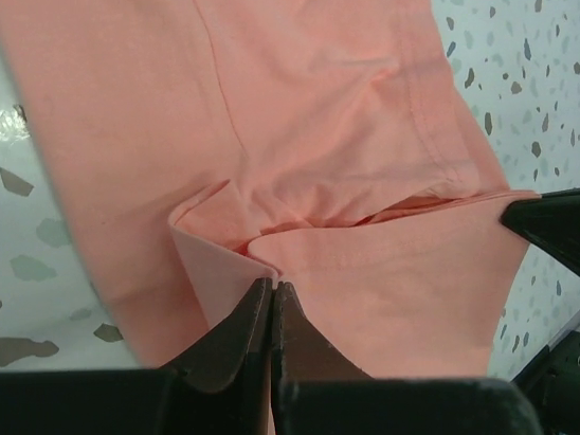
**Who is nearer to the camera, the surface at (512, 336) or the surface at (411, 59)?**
surface at (411, 59)

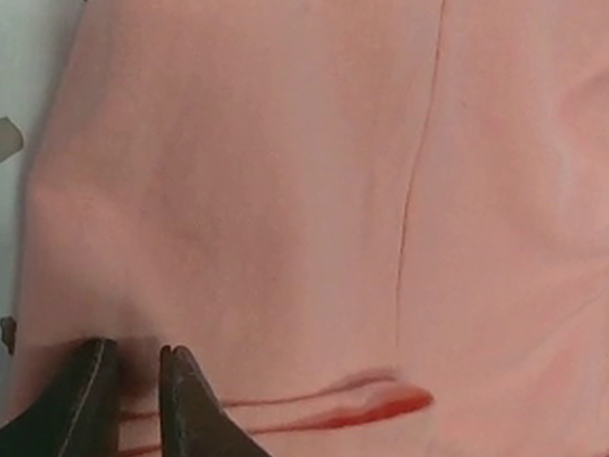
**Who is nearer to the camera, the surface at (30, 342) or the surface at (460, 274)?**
surface at (30, 342)

